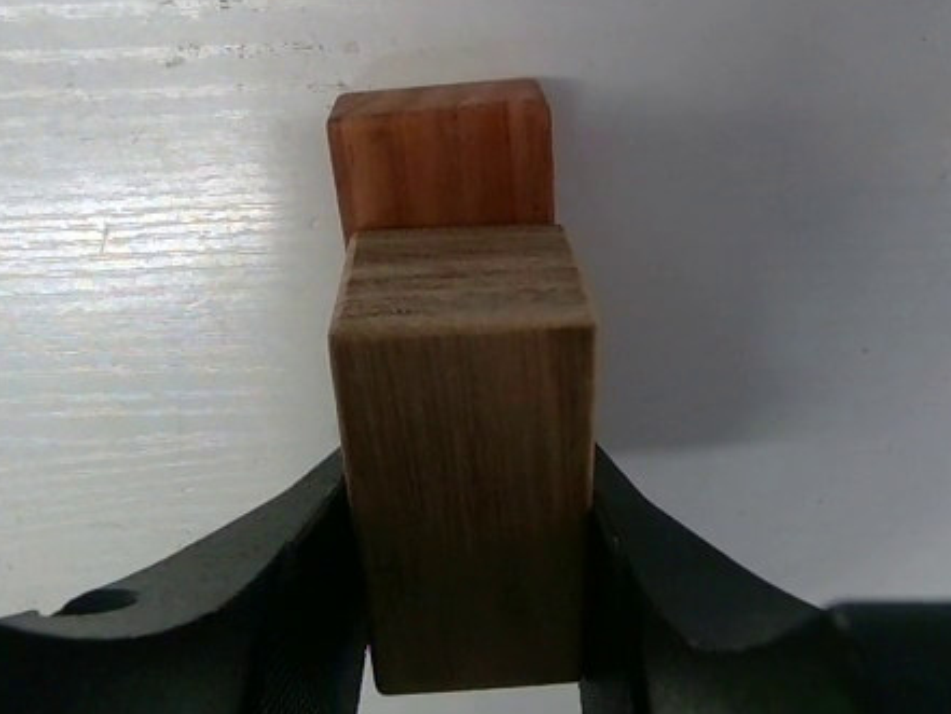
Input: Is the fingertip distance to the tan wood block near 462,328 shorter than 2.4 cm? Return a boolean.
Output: False
